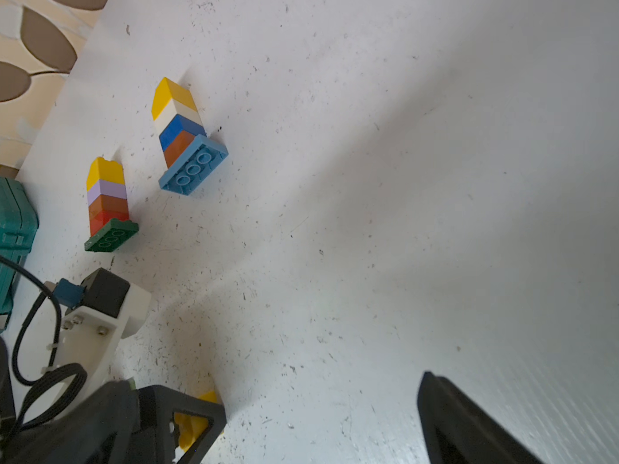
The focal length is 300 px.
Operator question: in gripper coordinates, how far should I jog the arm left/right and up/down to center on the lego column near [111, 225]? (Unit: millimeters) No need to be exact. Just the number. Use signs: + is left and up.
(+176, -54)
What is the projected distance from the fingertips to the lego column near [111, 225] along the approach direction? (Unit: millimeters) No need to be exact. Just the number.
229
